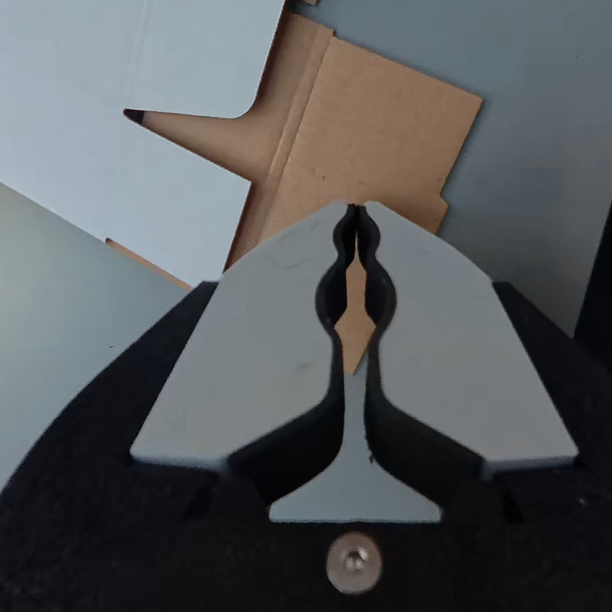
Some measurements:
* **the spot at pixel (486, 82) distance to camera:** 117 mm.
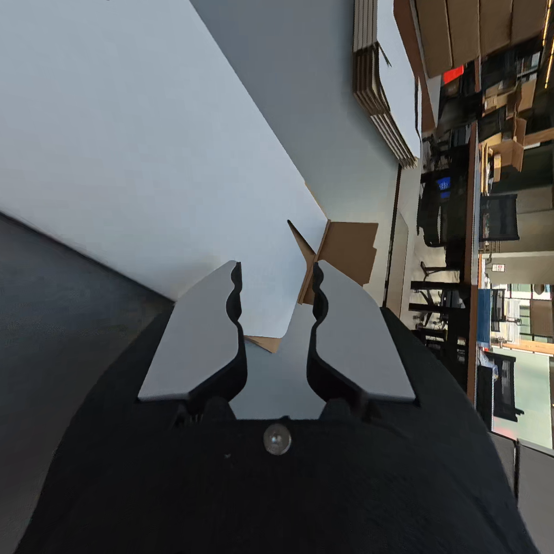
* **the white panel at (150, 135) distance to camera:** 123 mm.
